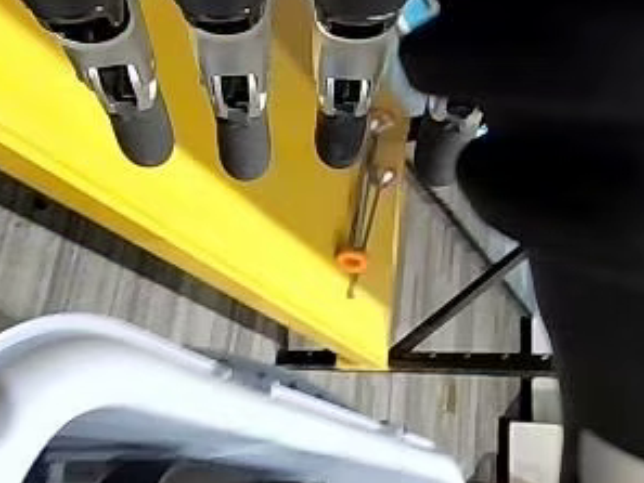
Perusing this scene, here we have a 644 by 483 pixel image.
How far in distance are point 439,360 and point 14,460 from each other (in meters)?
0.813

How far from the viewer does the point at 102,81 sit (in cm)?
14.2

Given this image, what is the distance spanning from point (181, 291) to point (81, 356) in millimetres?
694

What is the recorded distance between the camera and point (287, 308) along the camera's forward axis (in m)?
0.758

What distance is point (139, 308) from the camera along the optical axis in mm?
803

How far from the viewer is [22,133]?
481 millimetres

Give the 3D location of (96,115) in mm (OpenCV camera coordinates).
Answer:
(-180, -99, 541)

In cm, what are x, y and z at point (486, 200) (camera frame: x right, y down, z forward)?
(1.6, -0.4, 6.7)

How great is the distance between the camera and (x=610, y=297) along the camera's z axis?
6.1 centimetres

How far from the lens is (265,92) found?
16.9 centimetres

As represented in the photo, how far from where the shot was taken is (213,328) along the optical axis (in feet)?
2.980

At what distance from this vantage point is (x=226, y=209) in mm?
677

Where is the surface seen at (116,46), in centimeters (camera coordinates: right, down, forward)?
(-3.9, -3.7, 13.1)

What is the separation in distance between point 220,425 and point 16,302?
507 millimetres

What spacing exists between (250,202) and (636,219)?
0.663 m

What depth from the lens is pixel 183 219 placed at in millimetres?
622

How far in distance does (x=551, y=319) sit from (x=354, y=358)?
85.4 cm

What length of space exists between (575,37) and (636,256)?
0.018 meters
